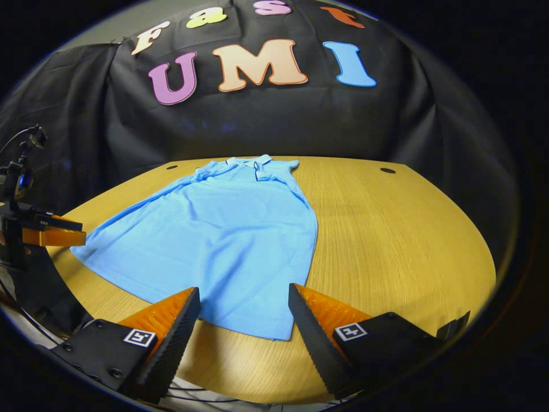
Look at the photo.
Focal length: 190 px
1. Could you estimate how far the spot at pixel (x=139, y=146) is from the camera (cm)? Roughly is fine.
75
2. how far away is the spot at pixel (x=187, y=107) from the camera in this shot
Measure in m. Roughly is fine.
0.64
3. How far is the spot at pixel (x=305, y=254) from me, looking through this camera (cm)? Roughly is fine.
22
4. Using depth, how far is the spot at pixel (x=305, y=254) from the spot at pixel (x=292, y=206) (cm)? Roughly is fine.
13
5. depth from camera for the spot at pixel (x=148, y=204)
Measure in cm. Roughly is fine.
35
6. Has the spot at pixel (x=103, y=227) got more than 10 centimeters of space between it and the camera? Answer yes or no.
Yes
